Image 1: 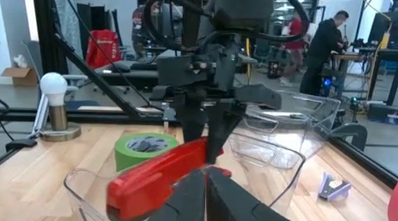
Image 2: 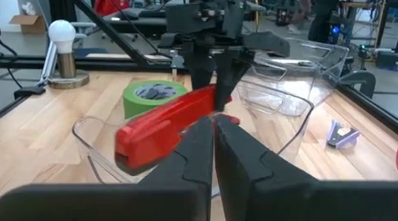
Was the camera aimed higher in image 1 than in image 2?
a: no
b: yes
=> b: yes
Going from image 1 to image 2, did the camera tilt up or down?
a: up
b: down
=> b: down
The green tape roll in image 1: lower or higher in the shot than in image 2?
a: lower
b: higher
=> a: lower
